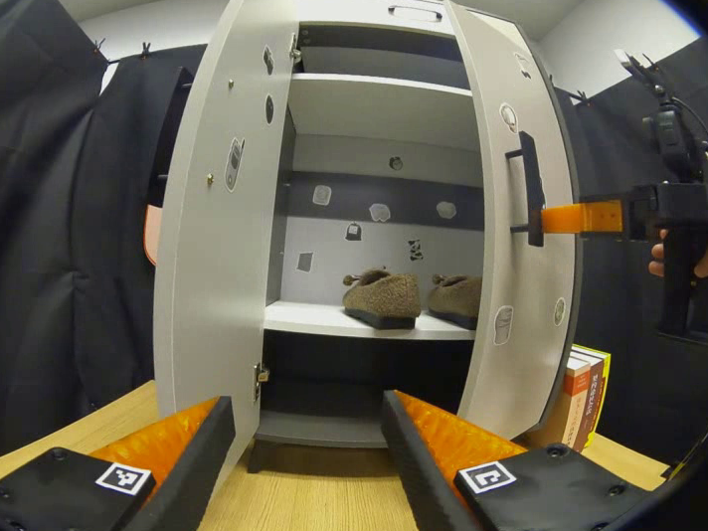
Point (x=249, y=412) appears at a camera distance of 37.6 centimeters.
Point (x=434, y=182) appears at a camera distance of 72.4 centimeters.
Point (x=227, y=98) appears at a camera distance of 21.3 centimeters.
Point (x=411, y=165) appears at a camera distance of 71.7 centimeters.
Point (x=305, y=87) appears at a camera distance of 48.1 centimeters.
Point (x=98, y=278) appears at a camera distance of 77.5 centimeters.
